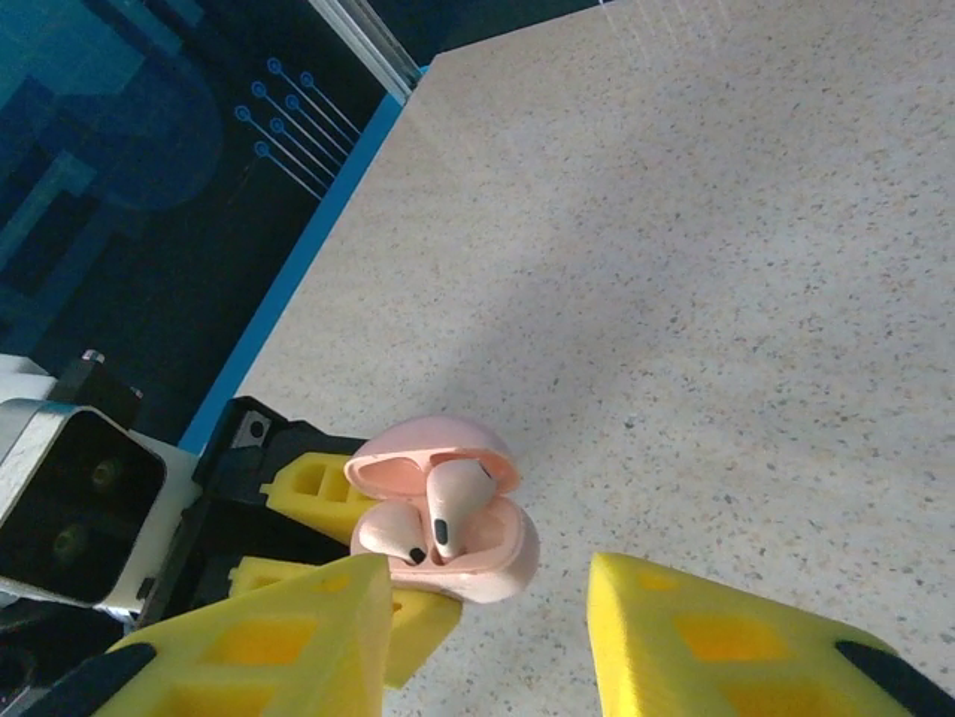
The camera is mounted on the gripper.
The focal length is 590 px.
teleop check: sideways distance from claw to the earbuds @ column 445, row 520?
9 millimetres to the left
How far forward along the gripper's axis does the case @ column 478, row 560 sit relative to the gripper's fingertips?
1: 77 millimetres
2: 36 millimetres
2
sideways move needed to align with the case @ column 478, row 560?
2 millimetres to the left
Along the approach direction, how far must the gripper still advance to reach the earbuds @ column 445, row 520?
1: 18 millimetres
2: 76 millimetres
3: 37 millimetres
4: 9 millimetres
3
